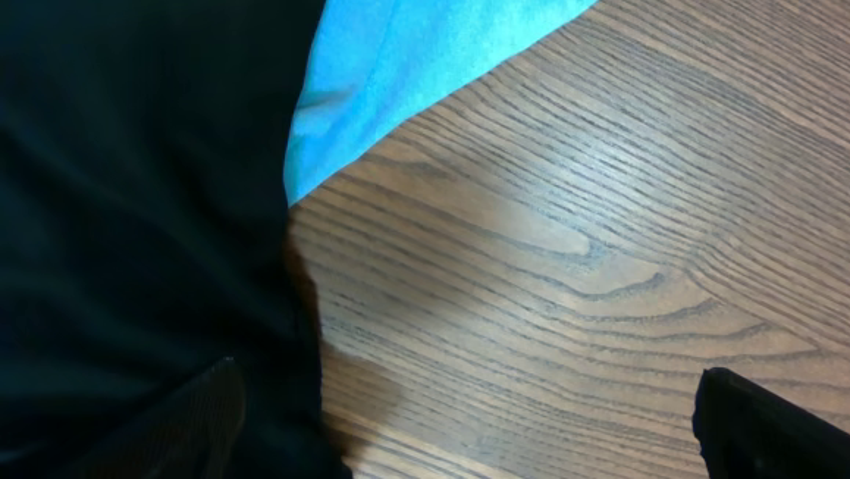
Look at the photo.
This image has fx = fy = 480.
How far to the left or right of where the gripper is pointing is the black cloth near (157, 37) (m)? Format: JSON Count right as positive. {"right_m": -0.120}
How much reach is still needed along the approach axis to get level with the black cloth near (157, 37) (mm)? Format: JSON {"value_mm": 122}
